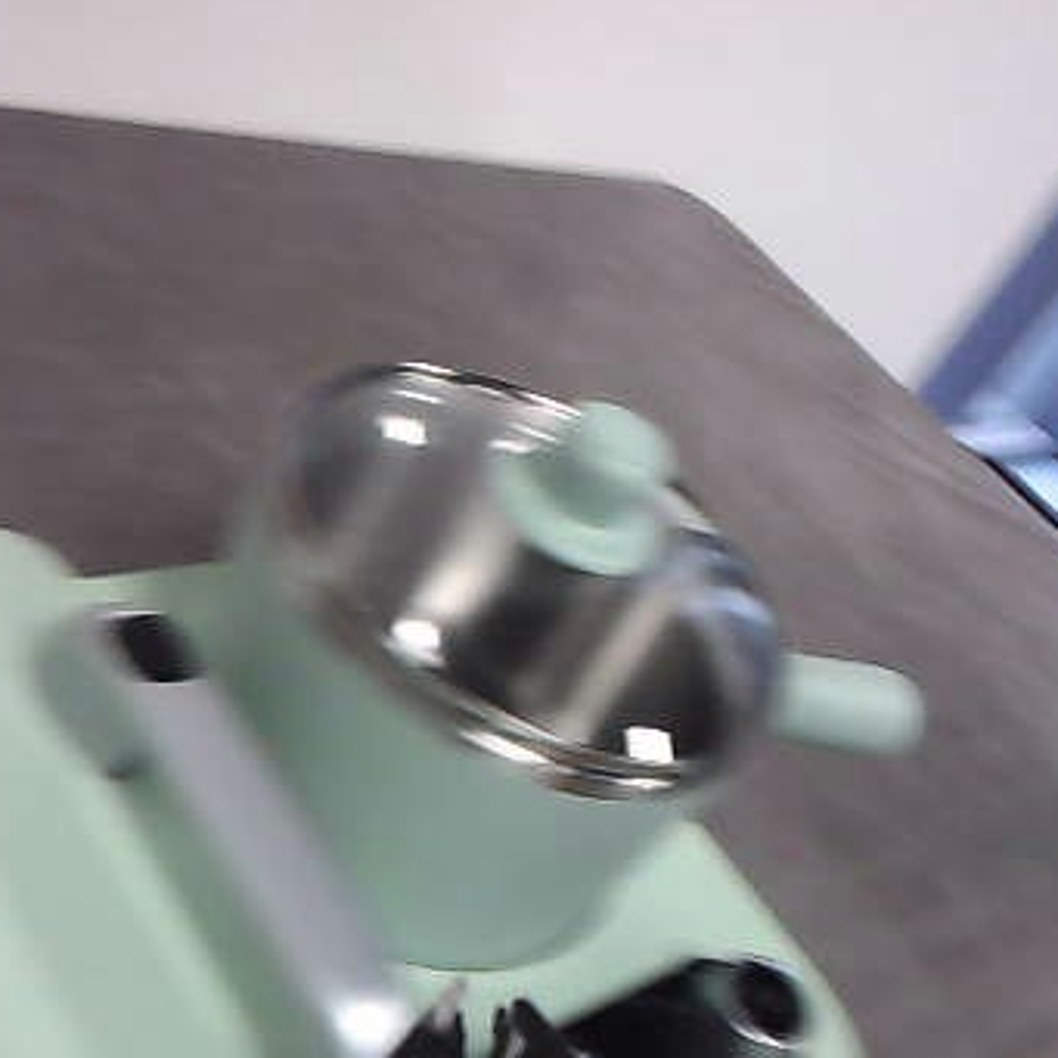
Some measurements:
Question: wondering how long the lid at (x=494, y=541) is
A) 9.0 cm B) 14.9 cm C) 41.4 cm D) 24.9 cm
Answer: B)

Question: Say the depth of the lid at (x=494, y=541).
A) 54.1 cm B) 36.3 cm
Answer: B)

